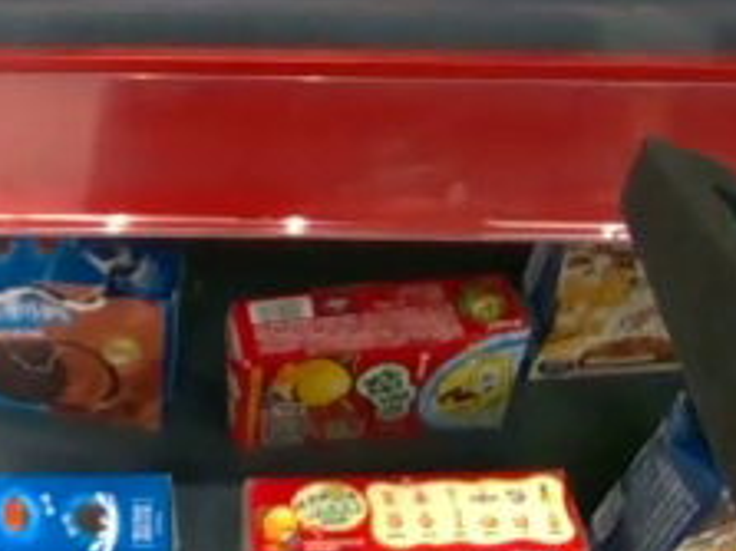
Could you estimate how far the surface at x=447, y=209 is from the camera?
It's roughly 22.8 cm from the lens.
Any idea how far the surface at x=645, y=387 is from the surface at x=447, y=209?
They're about 44.1 cm apart.
Please compute the straight-line distance between the surface at x=216, y=397 and the surface at x=665, y=542.
Close to 22.7 cm.
Tell me the distance from the camera to the surface at x=645, y=387.
That's 64.3 cm.
Work out whether the surface at x=618, y=417 or the surface at x=645, y=14 is the more distant one.
The farther one is the surface at x=618, y=417.
